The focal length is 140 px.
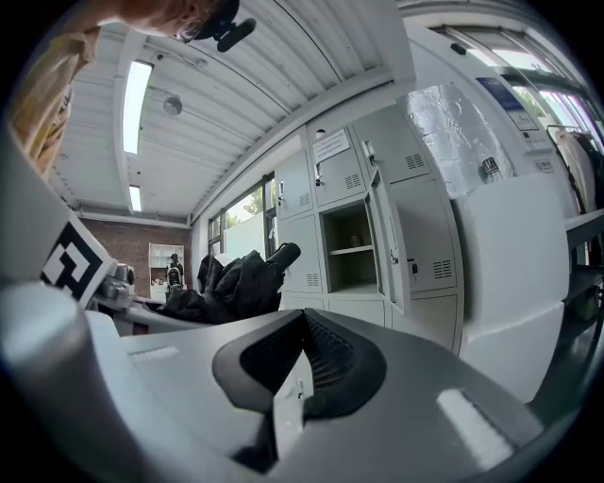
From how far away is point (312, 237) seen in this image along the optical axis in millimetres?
733

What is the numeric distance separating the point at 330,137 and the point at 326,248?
2.057 feet

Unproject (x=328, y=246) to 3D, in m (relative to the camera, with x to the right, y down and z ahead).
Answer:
(0.132, 0.038, 0.736)

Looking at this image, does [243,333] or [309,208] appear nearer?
[243,333]

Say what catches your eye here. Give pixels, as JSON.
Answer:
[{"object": "umbrella", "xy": [235, 280]}]

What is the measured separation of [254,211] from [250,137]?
4.025 ft

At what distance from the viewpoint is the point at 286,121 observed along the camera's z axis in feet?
4.689

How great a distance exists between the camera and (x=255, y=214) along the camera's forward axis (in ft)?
7.919

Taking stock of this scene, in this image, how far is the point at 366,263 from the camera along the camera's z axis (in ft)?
2.988

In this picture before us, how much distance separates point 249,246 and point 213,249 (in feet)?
6.164

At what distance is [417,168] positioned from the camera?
444mm

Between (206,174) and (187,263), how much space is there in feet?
9.902

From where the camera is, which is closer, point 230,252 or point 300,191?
point 300,191

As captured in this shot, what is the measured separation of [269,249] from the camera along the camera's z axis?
6.566 ft

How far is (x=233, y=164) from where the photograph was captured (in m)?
2.212

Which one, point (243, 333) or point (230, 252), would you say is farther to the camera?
point (230, 252)

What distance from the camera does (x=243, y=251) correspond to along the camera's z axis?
2576 millimetres

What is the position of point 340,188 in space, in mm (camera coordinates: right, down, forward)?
(177, -249, 657)
